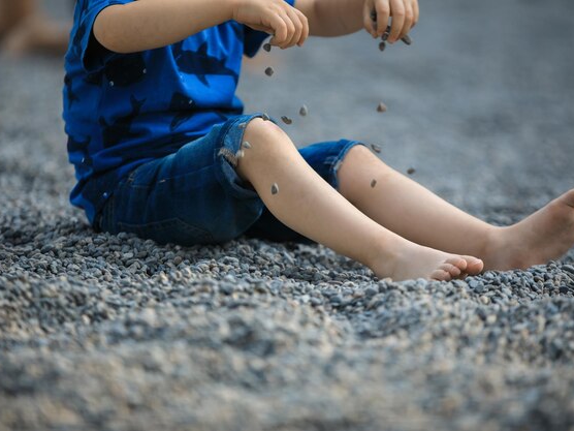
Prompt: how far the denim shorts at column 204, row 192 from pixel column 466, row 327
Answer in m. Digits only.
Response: 0.35

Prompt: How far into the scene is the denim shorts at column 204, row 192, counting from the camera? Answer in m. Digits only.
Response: 1.42

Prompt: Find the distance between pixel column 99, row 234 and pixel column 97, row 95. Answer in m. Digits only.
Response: 0.17

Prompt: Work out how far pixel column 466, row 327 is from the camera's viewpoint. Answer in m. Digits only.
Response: 1.23

